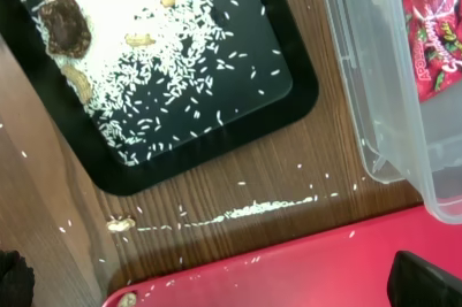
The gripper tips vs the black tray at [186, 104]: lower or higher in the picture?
In the picture, the gripper tips appear lower than the black tray at [186, 104].
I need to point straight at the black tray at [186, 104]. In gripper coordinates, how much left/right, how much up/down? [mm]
The gripper should go 19 millimeters left and 39 millimeters down.
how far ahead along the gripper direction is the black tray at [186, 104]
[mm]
It's 222 millimeters.
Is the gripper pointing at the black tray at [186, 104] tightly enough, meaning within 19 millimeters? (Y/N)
N
